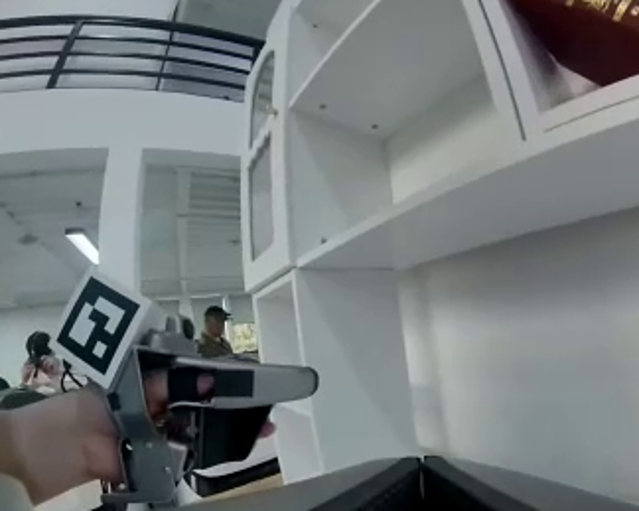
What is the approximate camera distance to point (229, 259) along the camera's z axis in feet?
14.884

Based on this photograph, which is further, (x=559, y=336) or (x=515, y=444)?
(x=515, y=444)

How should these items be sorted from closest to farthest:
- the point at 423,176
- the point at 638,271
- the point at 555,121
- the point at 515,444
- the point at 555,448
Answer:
the point at 555,121, the point at 638,271, the point at 555,448, the point at 515,444, the point at 423,176

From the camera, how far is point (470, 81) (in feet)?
1.623

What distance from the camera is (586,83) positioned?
302 mm

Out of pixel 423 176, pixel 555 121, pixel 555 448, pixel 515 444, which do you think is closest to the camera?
pixel 555 121

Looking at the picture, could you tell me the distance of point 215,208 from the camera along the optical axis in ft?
10.308

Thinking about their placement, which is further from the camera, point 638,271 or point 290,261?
point 290,261

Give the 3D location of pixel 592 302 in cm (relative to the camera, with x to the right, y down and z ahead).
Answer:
(37.8, 5.4, 29.9)

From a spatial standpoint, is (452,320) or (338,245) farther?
(452,320)

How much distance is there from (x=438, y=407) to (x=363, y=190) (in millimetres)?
501

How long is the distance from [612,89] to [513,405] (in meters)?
0.494

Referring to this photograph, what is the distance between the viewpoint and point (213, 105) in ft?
7.046

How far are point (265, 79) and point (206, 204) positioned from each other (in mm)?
2412

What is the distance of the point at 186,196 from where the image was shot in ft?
8.981

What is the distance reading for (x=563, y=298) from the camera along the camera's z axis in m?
0.341

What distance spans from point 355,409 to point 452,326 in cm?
24.9

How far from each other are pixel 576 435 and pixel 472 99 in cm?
62.7

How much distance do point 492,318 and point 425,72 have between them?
46.6 centimetres

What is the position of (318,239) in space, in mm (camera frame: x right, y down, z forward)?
(-2, -29, 562)

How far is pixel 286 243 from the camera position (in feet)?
1.760

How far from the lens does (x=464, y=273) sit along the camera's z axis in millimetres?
515

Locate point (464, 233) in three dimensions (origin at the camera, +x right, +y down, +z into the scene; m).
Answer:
(0.198, -0.036, 0.385)
